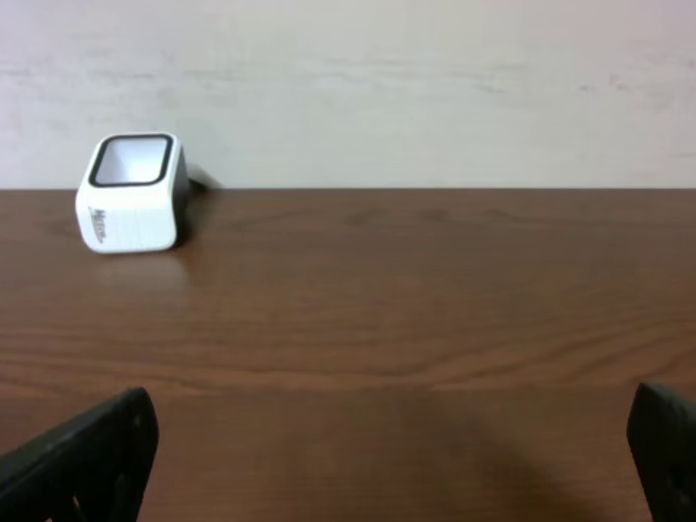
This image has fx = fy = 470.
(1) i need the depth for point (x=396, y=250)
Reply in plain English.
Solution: Approximately 47.3 cm.
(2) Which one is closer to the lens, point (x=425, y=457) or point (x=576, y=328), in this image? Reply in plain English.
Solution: Point (x=425, y=457), it seems.
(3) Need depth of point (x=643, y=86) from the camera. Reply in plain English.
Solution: I'd estimate 52.8 cm.
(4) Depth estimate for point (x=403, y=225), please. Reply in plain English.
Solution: The camera is 51.6 cm from point (x=403, y=225).
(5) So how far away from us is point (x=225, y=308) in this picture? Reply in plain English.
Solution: 39.9 cm or so.
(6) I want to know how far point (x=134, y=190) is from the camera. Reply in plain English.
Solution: I'd estimate 45.5 cm.
